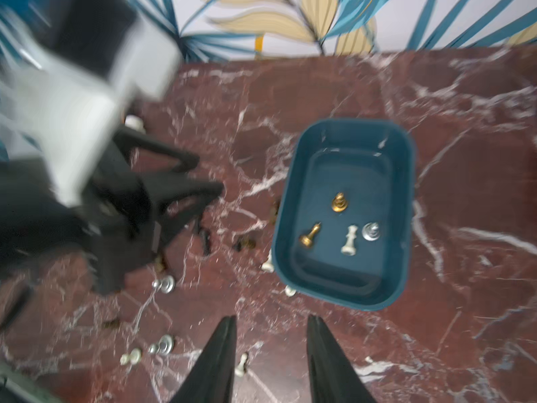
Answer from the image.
Input: Is the separation between the white pawn located at (347, 249) and the tool tip below 600 mm? Answer yes or no.
Output: yes
